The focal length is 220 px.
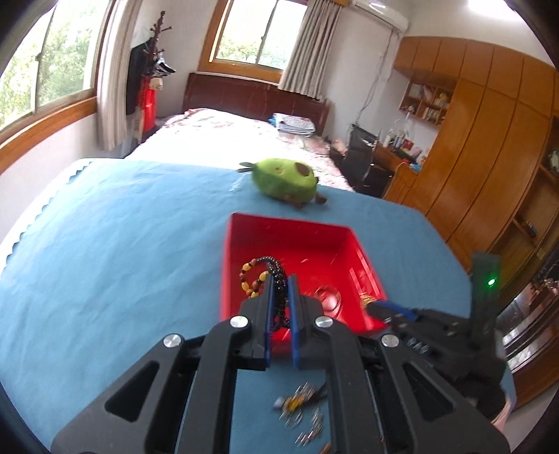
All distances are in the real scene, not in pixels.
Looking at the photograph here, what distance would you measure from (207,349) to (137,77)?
232.5 centimetres

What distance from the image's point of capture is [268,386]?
0.224 meters

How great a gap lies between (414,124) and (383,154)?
87.6 cm

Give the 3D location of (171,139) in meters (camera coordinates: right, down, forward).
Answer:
(-0.899, -0.751, 1.500)

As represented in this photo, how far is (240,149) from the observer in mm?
1600

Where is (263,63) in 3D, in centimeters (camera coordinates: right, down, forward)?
(-21.1, -204.2, 205.3)

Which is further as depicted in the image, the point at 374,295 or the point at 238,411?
the point at 374,295

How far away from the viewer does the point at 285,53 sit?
198.6 centimetres

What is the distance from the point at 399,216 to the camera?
0.717 meters

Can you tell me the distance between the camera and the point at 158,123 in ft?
6.076

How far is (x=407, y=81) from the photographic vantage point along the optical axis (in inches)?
86.57

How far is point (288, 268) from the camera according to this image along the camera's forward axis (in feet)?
1.293

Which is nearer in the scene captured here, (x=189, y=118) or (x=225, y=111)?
(x=189, y=118)

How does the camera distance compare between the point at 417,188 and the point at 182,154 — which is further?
the point at 417,188

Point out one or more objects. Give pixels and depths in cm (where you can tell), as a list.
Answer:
- red box (290, 232): 41.6 cm
- blue cloth (122, 244): 31.9 cm
- black bead strand (274, 264)

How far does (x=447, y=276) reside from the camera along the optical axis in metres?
0.516

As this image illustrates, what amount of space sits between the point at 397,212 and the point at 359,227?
0.286 m

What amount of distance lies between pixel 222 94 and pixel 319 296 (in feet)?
8.428
